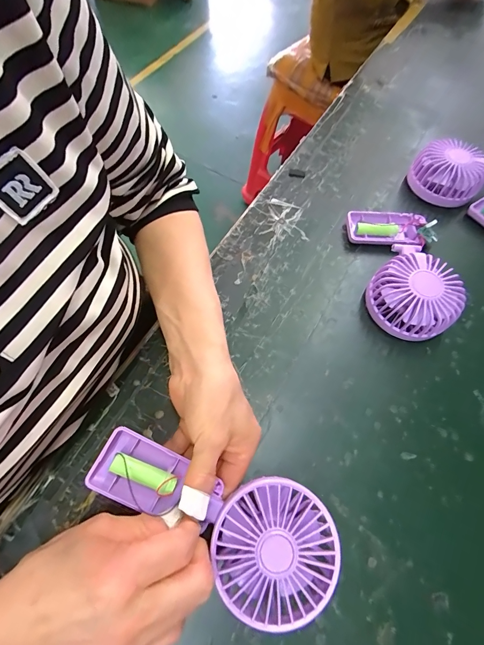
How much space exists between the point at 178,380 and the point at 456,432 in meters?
0.258

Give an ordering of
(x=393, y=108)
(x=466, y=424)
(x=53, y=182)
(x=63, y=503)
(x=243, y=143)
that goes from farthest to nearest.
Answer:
(x=243, y=143) → (x=393, y=108) → (x=466, y=424) → (x=63, y=503) → (x=53, y=182)

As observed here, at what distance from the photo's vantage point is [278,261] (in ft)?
1.239

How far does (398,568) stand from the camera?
9.92 inches

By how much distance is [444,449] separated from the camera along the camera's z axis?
0.291m

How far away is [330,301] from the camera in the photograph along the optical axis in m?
0.354

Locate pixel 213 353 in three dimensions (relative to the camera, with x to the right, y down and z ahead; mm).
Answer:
(-21, 23, 241)

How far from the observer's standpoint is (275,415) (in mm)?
300

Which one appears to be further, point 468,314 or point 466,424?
point 468,314

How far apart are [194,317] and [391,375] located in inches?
8.03

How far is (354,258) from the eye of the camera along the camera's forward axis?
0.385m

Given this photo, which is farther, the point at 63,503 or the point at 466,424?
the point at 466,424

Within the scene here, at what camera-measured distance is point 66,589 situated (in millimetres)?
167

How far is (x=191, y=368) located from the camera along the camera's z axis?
0.793ft

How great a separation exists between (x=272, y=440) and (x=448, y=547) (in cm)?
15.9

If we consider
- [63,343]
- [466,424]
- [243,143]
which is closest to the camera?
[63,343]

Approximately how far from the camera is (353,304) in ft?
1.154

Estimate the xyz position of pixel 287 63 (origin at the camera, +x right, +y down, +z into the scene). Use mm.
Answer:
(132, -749, 936)

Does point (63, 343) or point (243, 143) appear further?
point (243, 143)

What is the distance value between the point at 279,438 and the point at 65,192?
249 mm

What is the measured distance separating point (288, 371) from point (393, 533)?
0.155 meters

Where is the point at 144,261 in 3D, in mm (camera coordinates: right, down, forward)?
(-93, -58, 309)

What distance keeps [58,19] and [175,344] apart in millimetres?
199
